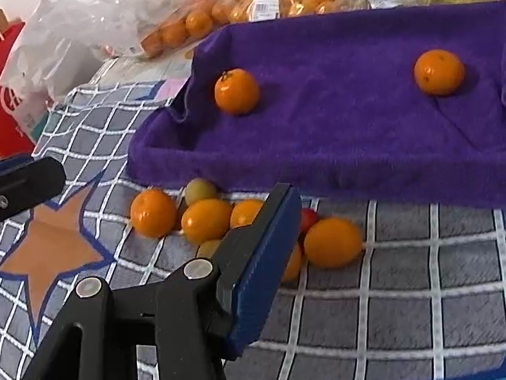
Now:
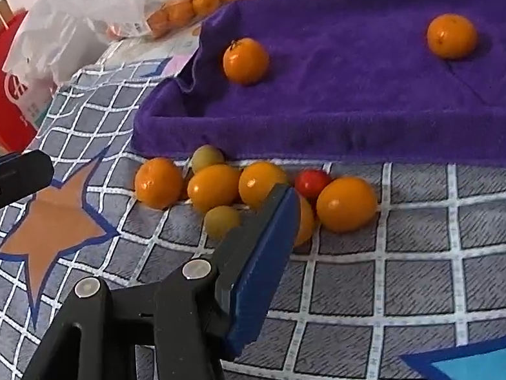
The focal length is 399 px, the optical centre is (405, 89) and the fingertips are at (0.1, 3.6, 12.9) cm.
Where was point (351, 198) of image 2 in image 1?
[337, 236]
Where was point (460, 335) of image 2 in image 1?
[437, 369]
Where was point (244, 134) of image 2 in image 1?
[235, 169]
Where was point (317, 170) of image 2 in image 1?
[305, 209]
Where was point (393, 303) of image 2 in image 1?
[375, 338]
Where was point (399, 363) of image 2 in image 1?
out of view
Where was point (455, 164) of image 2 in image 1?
[437, 204]
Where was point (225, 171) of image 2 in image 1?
[217, 205]
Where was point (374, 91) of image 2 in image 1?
[362, 126]
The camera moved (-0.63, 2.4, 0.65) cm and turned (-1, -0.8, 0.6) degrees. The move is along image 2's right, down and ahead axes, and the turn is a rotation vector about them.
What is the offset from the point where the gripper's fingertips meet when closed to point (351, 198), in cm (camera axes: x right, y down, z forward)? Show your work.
Match in image 1: (337, 236)
Lens distortion: too large to triangulate
Depth by eye ≈ 22.4 cm
Right of the camera ≈ -3.1 cm
Down from the camera ≈ 6.3 cm
Offset = (right, down, depth) − fingertips = (-3.1, 6.3, 22.4) − (0.1, 3.6, 12.9) = (-3.2, 2.7, 9.5) cm
Would closing now pinch that exact spot? no
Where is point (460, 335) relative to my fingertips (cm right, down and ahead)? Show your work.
Match in image 1: (437, 369)
Lens distortion: too large to triangulate
Depth by eye ≈ 17.1 cm
Right of the camera ≈ 2.7 cm
Down from the camera ≈ 12.2 cm
Offset = (right, down, depth) − fingertips = (2.7, 12.2, 17.1) − (0.1, 3.6, 12.9) = (2.6, 8.6, 4.2) cm
Would closing now pinch that exact spot? no
